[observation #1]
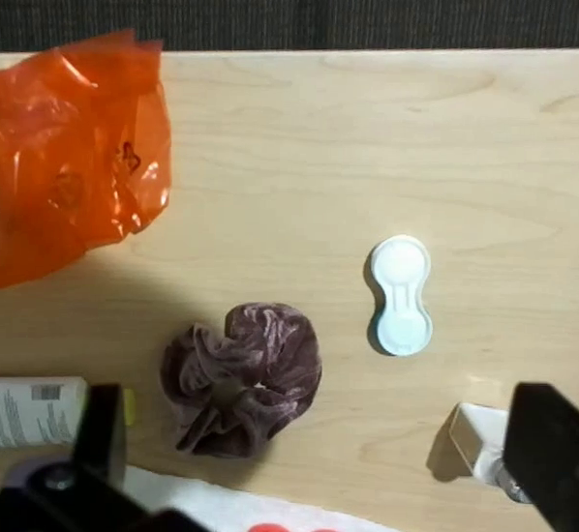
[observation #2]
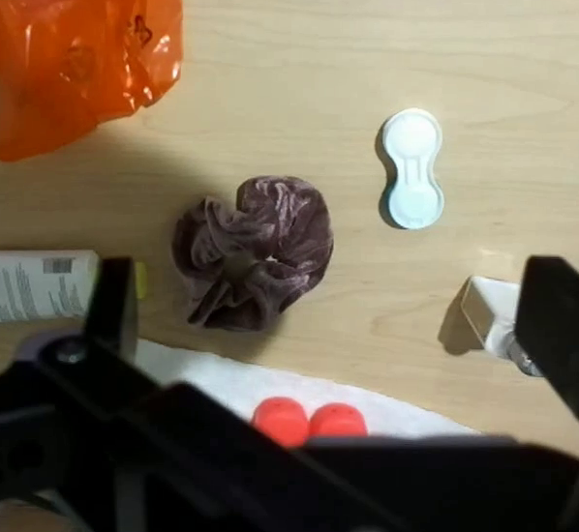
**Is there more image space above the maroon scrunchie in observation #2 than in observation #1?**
no

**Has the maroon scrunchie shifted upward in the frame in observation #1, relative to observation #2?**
no

